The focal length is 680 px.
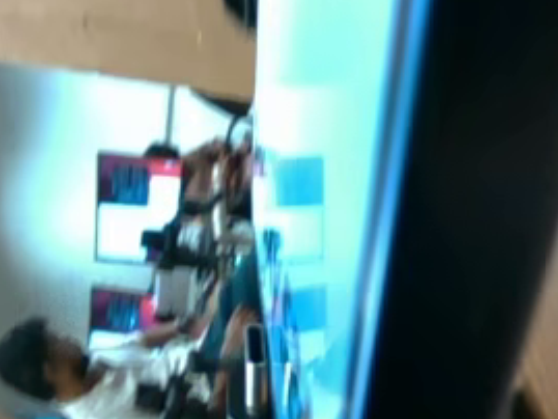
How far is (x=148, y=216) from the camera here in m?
3.768

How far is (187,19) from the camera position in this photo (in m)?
0.789

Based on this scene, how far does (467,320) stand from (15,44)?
85.0 centimetres

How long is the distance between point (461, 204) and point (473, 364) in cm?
1.3

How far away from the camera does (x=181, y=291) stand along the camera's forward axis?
11.048ft

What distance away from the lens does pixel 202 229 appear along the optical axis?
11.173 ft

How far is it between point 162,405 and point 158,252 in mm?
1441

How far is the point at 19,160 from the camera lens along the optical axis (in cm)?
429.9

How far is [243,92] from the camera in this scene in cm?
81.9

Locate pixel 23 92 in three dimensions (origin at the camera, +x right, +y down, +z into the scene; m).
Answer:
(-1.580, -0.720, 4.216)

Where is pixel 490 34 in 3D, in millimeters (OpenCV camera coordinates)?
(13, -11, 43)

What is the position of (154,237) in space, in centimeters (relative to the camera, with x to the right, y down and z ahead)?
(-63.6, 14.7, 343.8)

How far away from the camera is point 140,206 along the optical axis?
148.00 inches

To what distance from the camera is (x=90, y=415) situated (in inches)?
83.12

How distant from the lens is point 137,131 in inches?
165.08

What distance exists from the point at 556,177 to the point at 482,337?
1.3cm

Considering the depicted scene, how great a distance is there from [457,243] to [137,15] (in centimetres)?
79.5
